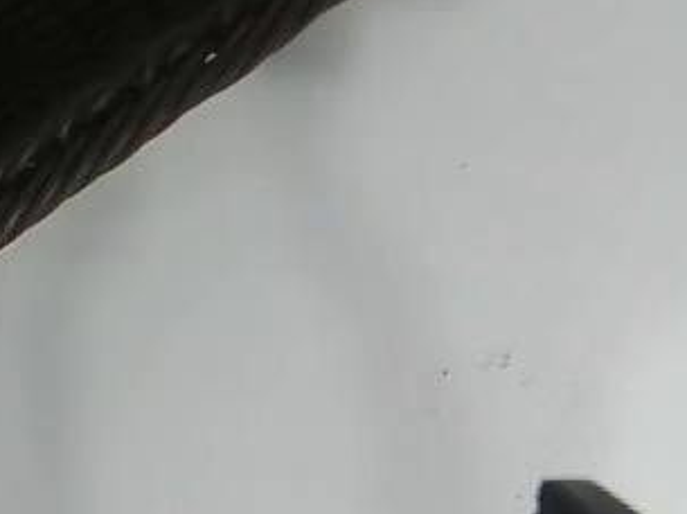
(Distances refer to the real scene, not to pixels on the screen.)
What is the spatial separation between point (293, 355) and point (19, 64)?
0.119m

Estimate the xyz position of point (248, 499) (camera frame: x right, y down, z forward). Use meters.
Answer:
(-0.028, 0.072, 0.340)

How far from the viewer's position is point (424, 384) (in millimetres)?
332

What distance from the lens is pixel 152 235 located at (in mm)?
340

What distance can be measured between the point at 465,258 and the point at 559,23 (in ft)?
0.222

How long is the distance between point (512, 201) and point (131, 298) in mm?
114

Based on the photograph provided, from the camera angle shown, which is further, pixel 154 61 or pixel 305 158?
pixel 305 158

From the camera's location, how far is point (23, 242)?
0.345m

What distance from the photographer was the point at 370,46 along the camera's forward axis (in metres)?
0.329

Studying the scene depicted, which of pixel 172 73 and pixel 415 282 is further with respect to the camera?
pixel 415 282

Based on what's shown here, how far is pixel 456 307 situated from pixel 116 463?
11.2 cm

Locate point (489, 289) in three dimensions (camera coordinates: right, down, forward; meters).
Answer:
(0.040, 0.009, 0.328)

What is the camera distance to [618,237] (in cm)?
32.3

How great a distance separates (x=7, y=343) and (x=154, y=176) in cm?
7.0

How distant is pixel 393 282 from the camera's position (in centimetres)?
33.1

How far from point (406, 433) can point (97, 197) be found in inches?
4.51

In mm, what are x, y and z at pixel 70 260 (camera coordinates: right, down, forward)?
(-82, 1, 344)

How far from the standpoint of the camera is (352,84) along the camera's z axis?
0.330 metres

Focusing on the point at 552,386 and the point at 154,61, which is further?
the point at 552,386

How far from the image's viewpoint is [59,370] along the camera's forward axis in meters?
0.346

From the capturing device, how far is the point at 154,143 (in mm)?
338
